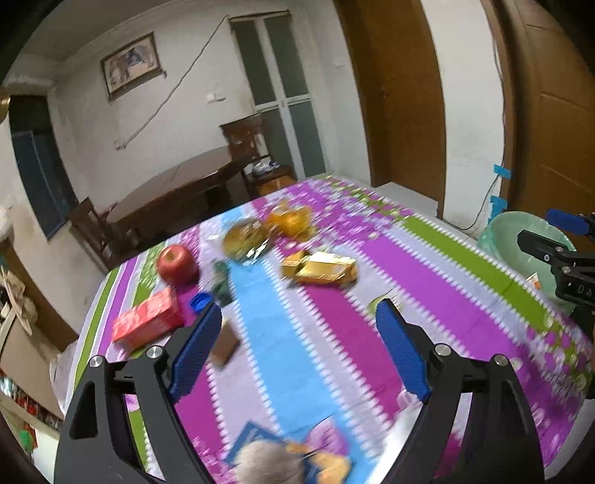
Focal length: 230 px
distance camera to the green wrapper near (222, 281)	32.9 cm
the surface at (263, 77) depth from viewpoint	184.4 cm
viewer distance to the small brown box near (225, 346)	23.6 cm
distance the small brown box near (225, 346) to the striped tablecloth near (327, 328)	12.0 cm
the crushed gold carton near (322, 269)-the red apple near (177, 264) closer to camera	The crushed gold carton
